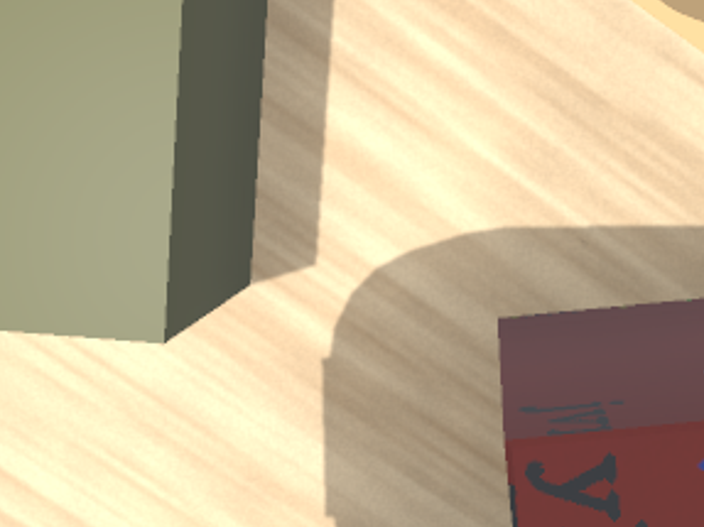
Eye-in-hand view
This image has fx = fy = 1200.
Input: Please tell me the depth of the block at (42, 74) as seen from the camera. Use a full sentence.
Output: The block at (42, 74) lies at roughly 7 inches from the camera.
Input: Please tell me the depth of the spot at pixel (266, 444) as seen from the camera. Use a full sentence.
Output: The spot at pixel (266, 444) lies at roughly 9 inches from the camera.
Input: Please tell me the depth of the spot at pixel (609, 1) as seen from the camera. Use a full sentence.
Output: The spot at pixel (609, 1) lies at roughly 9 inches from the camera.
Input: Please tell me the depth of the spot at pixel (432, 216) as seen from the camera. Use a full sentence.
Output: The spot at pixel (432, 216) lies at roughly 9 inches from the camera.
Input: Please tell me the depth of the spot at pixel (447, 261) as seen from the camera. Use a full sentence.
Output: The spot at pixel (447, 261) lies at roughly 9 inches from the camera.
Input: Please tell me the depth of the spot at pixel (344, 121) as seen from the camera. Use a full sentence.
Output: The spot at pixel (344, 121) lies at roughly 9 inches from the camera.
